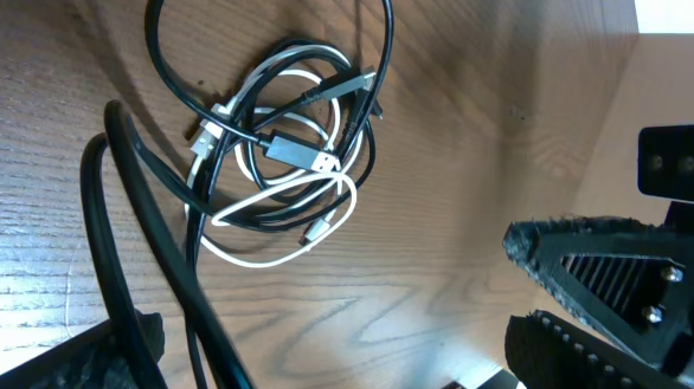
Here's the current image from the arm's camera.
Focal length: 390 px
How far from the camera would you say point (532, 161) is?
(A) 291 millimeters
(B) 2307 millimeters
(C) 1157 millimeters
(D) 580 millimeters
D
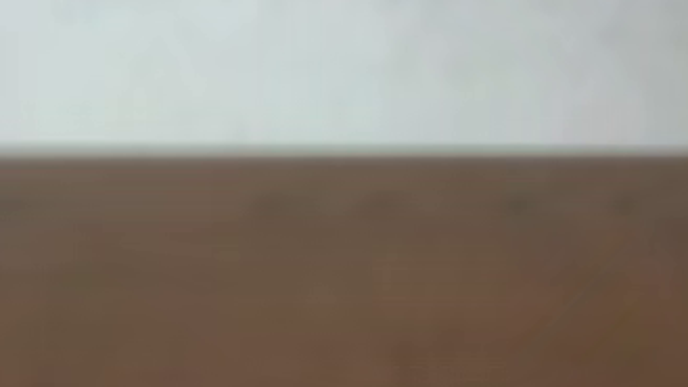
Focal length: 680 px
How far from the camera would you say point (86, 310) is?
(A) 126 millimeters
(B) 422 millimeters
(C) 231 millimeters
B
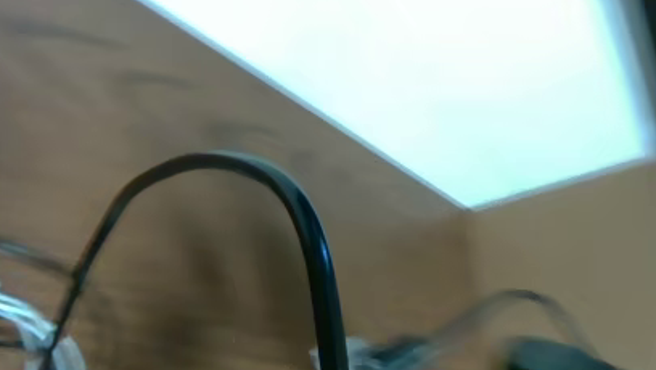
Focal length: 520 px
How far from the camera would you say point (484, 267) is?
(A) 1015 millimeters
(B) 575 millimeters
A
